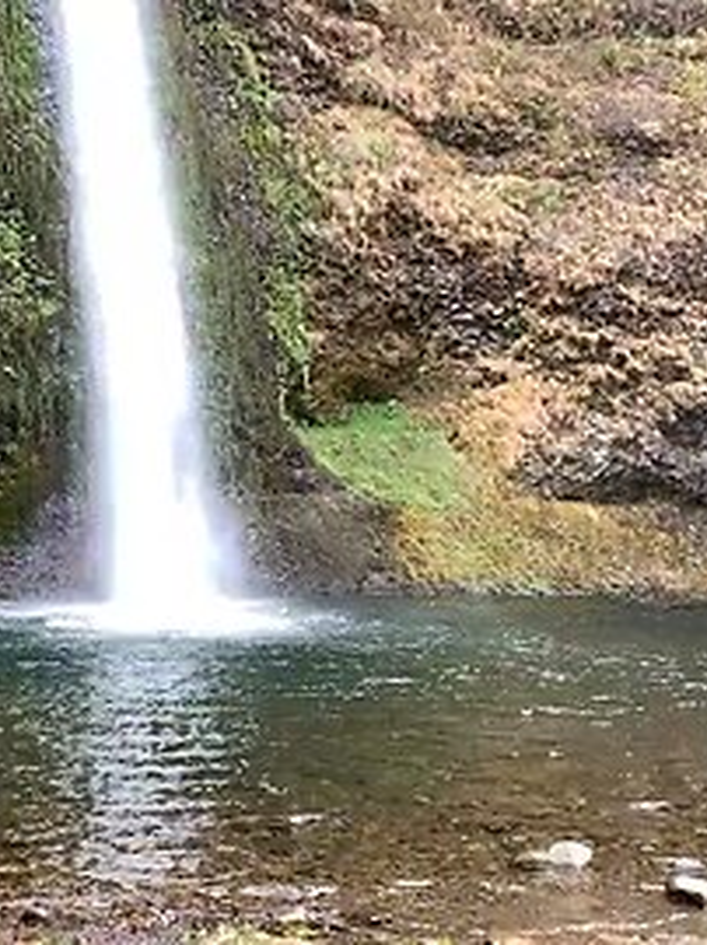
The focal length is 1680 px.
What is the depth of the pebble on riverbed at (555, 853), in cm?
708.6
